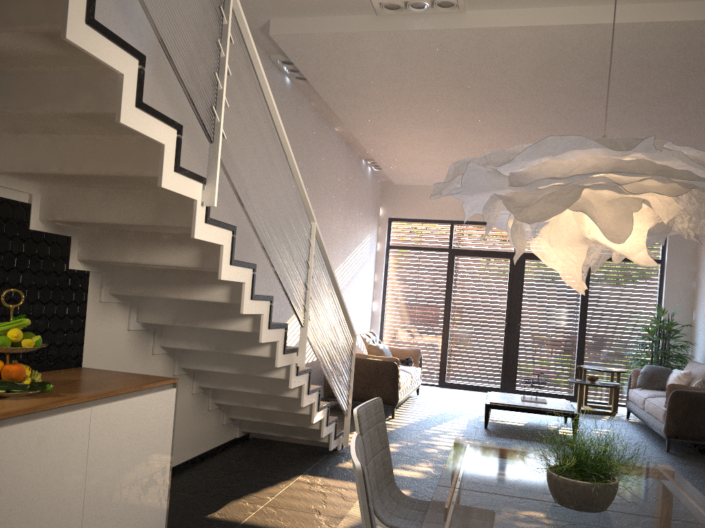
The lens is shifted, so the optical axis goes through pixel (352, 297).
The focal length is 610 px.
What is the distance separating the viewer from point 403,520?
101 inches

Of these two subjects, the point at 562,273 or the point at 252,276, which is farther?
the point at 252,276

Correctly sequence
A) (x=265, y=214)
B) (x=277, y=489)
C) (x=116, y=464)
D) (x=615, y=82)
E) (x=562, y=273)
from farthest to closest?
(x=615, y=82) → (x=277, y=489) → (x=265, y=214) → (x=116, y=464) → (x=562, y=273)

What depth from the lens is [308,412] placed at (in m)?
4.77

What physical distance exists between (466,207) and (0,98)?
1.84 m

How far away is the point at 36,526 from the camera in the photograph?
2287 mm

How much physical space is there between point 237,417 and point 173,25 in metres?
3.57

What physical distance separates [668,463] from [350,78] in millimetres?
4875

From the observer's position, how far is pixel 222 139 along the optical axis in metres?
2.79

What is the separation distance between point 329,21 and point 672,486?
3.94 meters

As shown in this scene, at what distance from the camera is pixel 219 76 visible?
2740 mm

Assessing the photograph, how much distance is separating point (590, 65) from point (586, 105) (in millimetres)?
980

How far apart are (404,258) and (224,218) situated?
623 cm

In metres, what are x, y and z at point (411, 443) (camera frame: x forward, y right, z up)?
(6.05, 0.58, -1.45)

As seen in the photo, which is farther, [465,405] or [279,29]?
[465,405]

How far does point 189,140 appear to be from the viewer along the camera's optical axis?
4340mm

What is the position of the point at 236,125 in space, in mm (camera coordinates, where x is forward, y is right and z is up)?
(2917, -555, 824)

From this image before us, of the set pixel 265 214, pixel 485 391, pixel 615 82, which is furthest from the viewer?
pixel 485 391

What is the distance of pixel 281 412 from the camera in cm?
513

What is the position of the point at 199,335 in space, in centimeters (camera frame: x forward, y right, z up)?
(404, -102, -25)

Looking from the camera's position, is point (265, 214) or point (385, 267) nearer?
point (265, 214)

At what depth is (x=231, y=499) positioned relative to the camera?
4019 millimetres

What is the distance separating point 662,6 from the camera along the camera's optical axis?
4132 millimetres
